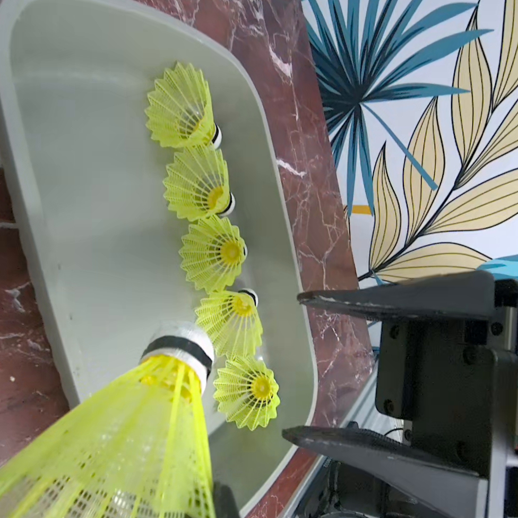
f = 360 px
### gripper aperture needed for the neon yellow-green plastic shuttlecock seen at (248, 399)?
2.4 inches

